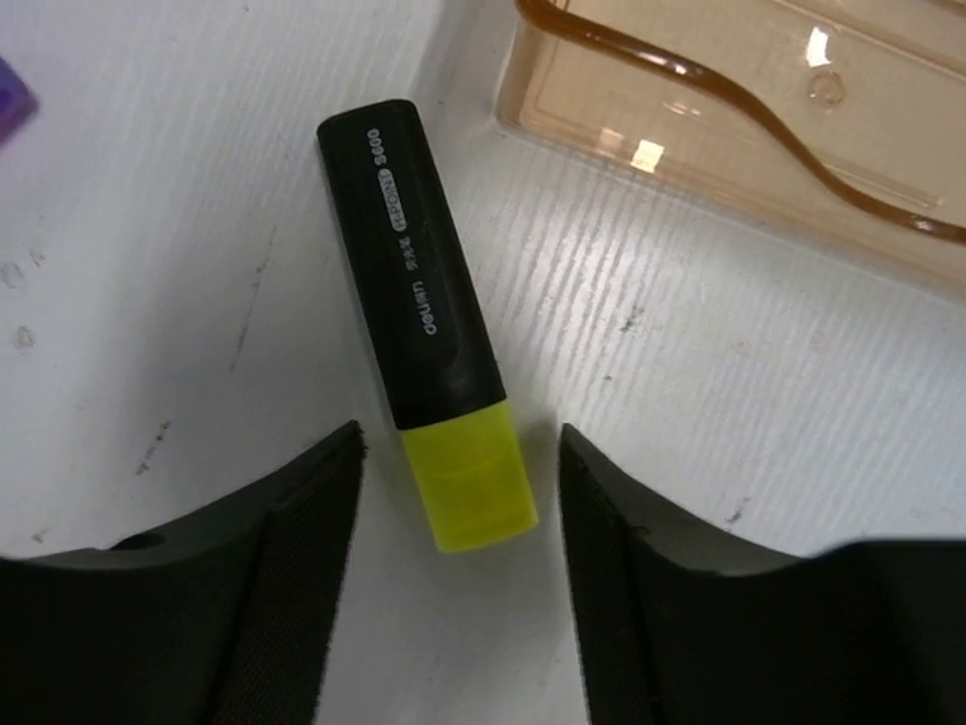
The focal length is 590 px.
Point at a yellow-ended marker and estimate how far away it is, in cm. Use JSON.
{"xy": [420, 308], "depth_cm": 13.5}
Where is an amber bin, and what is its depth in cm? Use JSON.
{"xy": [812, 114], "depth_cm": 14.9}
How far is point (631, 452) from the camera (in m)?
0.157
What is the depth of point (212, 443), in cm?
14.9
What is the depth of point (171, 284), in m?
0.144
